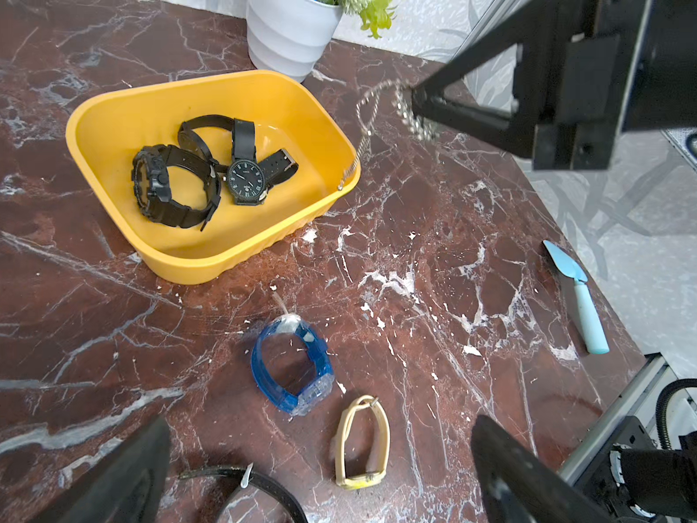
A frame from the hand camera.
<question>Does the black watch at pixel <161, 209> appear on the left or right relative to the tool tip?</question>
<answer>left</answer>
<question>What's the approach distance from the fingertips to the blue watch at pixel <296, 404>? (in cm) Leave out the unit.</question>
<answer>9.9</answer>
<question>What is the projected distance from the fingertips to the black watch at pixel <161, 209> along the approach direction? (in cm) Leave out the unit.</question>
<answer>18.1</answer>
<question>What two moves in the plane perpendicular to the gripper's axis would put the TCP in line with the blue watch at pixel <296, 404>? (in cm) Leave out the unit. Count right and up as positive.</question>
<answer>(-2.1, -10.9)</answer>
